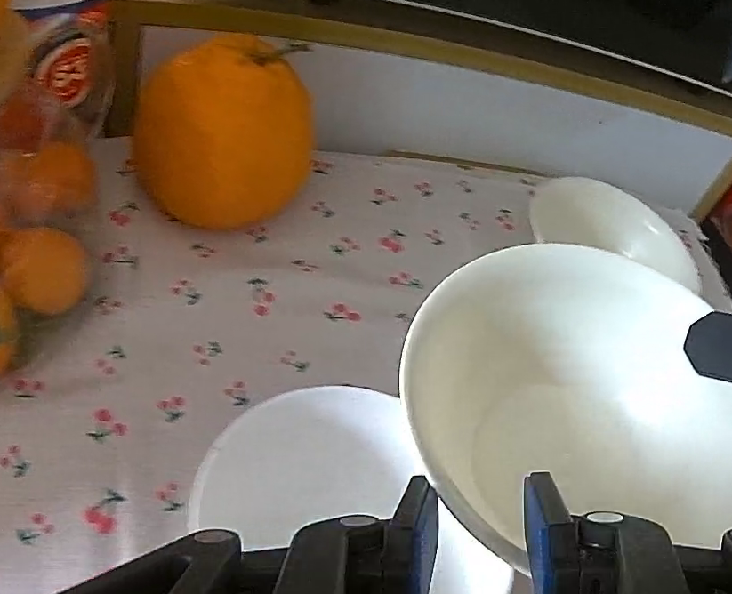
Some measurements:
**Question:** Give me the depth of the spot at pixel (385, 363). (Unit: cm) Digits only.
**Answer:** 28.6

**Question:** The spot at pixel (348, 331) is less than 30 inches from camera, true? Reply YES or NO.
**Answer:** YES

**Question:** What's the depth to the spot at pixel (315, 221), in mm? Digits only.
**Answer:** 329

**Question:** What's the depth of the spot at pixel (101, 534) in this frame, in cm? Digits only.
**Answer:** 20.4

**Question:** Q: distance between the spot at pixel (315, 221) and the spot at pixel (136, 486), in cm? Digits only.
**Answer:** 16.1

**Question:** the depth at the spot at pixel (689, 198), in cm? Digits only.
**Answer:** 46.7

